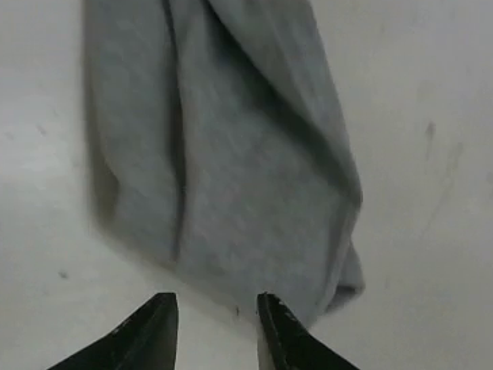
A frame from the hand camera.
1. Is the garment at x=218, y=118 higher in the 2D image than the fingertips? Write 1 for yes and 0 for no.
1
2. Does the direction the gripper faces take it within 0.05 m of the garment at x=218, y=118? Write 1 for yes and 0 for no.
1
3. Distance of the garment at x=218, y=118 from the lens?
~0.264 m
